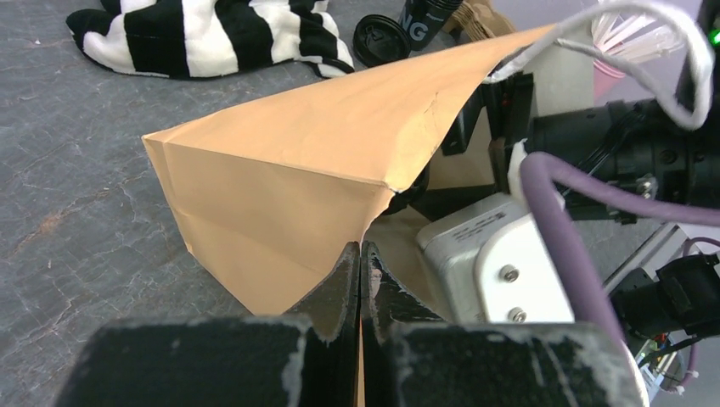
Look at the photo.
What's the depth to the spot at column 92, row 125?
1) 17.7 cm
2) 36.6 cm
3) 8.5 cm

2

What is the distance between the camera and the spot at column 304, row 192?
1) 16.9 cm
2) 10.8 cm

1

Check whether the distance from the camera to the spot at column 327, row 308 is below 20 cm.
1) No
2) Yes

2

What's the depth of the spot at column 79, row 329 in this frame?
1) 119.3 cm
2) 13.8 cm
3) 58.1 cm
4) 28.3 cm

4

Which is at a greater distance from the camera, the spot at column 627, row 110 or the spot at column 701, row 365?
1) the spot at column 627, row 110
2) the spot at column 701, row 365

2

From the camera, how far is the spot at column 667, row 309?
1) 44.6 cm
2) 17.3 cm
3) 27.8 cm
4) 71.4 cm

1

